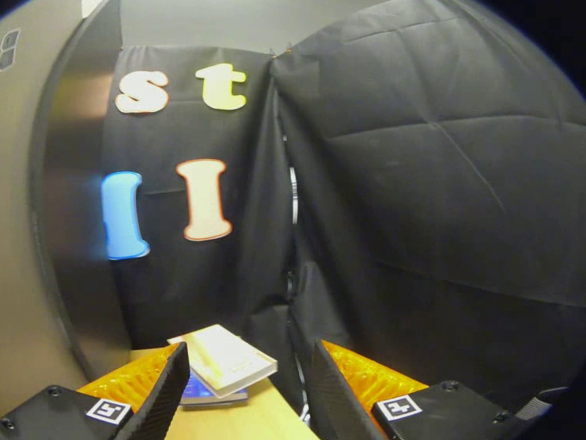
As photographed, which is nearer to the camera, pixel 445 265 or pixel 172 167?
pixel 445 265

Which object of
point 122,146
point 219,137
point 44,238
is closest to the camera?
point 44,238

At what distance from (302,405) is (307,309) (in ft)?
1.82

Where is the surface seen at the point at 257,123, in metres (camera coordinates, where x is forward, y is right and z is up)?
(0.891, -0.124, 0.426)

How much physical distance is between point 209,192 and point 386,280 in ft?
2.01

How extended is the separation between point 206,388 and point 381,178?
0.69 metres

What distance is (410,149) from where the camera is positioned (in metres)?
0.51

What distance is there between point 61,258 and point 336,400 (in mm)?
343

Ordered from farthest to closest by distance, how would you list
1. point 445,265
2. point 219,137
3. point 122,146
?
1. point 219,137
2. point 122,146
3. point 445,265

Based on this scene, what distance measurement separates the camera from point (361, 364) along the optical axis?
10.2 cm

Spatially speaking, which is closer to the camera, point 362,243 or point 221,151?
point 362,243

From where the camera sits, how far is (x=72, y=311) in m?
0.21

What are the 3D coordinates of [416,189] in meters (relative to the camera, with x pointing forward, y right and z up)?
(0.508, 0.279, 0.080)

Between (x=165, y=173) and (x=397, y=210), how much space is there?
668mm

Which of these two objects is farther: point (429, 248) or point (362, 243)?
point (362, 243)

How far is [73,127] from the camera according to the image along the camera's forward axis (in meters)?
0.24

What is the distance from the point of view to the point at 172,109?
71.1 centimetres

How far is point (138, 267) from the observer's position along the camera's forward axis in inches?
24.59

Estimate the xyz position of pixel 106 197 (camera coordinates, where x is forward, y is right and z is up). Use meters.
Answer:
(0.553, -0.516, 0.086)

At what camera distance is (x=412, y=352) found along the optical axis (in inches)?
19.99

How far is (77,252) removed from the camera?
26.6 centimetres

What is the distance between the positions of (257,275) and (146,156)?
23.55 inches

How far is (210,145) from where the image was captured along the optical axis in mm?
785
